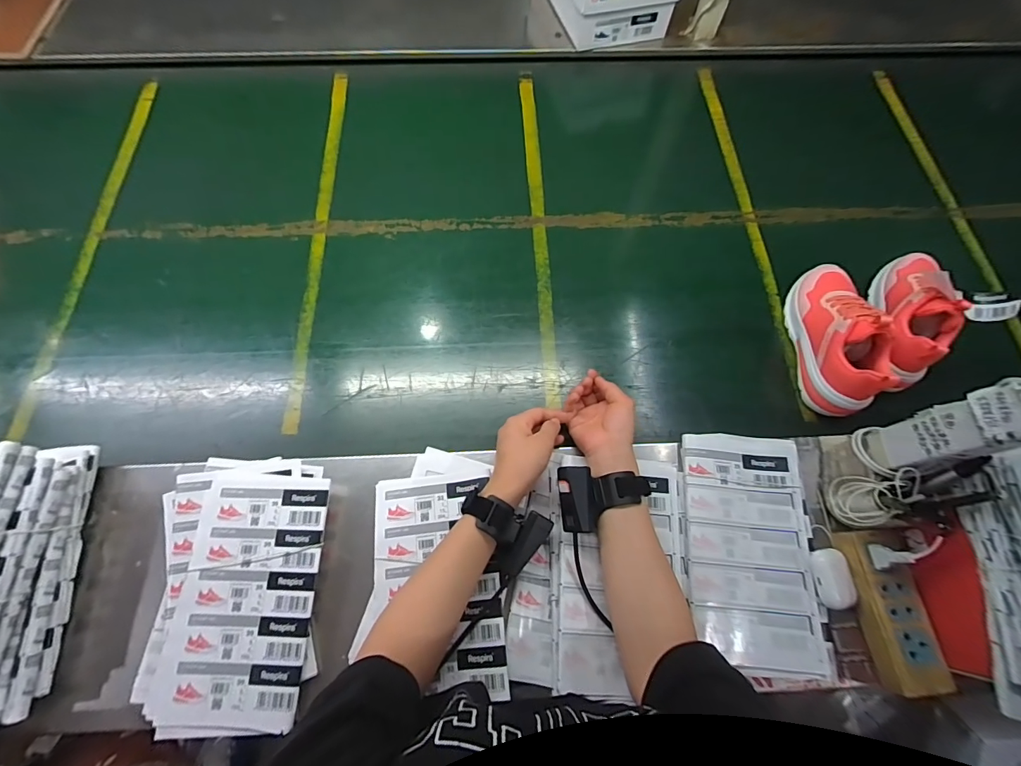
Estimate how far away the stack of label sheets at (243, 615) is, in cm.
46.9
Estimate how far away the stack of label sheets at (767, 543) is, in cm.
49.9
